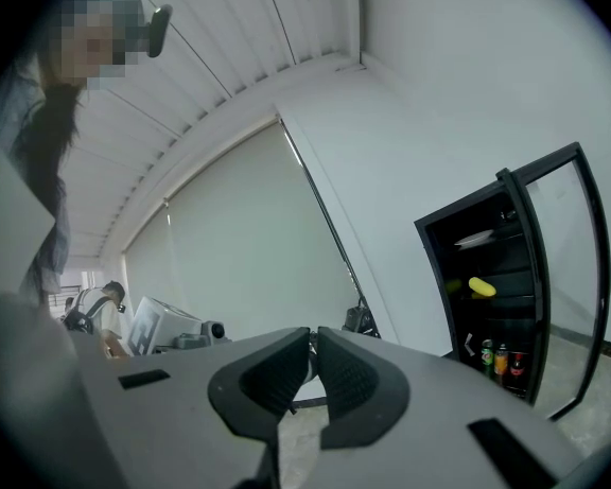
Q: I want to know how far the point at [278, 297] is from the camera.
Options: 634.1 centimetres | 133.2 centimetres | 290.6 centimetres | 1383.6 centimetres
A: 133.2 centimetres
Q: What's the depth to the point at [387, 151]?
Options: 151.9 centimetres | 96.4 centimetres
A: 96.4 centimetres
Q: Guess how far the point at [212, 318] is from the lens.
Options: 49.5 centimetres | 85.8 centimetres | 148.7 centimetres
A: 148.7 centimetres
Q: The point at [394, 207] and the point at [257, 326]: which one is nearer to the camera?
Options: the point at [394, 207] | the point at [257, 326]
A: the point at [394, 207]
